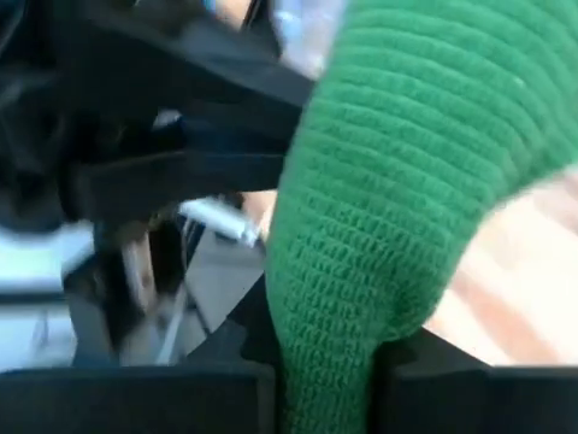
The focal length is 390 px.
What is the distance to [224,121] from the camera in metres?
0.087

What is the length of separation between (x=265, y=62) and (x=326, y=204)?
4.3cm

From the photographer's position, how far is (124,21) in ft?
0.258

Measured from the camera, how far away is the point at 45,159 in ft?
0.306

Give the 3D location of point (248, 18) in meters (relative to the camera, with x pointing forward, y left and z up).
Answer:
(0.501, 0.053, 0.257)

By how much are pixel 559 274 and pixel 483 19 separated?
11.18 inches

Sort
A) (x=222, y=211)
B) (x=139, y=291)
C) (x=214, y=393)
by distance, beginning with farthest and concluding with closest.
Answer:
(x=222, y=211) → (x=139, y=291) → (x=214, y=393)

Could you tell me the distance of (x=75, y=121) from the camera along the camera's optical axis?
9.0cm

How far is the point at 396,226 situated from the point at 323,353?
0.026m

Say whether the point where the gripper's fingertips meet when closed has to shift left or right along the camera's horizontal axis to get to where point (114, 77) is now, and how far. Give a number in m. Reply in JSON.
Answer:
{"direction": "left", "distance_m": 0.043}

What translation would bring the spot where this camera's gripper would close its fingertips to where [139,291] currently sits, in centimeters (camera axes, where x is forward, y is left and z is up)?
(3.9, 6.4, -1.0)

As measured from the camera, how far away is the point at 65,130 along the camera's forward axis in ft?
0.298

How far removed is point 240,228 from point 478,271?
1.021ft

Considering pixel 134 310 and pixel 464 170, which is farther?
pixel 134 310

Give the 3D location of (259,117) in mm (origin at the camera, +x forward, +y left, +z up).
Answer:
(86, 7, 22)

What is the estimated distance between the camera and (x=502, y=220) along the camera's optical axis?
310 millimetres

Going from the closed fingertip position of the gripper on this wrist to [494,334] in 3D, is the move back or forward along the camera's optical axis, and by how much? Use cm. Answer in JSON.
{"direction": "forward", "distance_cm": 20.9}

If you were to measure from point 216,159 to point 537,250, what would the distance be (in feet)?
0.936

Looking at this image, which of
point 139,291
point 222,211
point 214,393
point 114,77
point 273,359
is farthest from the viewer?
point 222,211

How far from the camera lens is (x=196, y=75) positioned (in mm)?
82

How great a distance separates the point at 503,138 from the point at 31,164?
10.4cm

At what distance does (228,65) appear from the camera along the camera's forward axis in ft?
0.279

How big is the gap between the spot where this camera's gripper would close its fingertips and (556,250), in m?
0.255

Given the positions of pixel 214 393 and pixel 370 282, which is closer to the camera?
pixel 214 393

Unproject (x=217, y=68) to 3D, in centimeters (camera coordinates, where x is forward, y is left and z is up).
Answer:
(8.3, 1.5, 3.2)

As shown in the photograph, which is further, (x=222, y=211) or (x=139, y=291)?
(x=222, y=211)

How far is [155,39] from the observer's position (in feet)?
0.261
